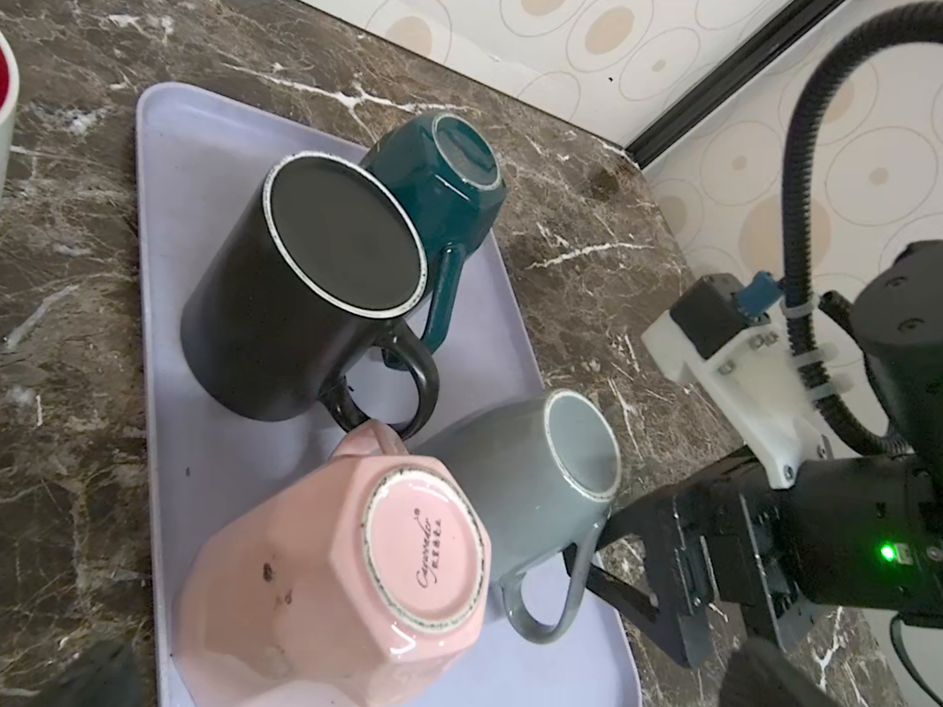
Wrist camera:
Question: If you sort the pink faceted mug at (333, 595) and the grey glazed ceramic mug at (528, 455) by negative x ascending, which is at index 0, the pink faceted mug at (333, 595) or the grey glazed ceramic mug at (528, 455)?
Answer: The grey glazed ceramic mug

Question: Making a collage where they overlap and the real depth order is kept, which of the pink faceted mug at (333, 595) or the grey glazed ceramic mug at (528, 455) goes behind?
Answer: The grey glazed ceramic mug

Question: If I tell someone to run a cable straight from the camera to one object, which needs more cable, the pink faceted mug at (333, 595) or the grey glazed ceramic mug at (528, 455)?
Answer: The grey glazed ceramic mug

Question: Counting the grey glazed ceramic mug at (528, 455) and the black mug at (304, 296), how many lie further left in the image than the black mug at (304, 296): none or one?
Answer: None

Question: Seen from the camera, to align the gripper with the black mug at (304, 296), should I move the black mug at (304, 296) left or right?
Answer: Right

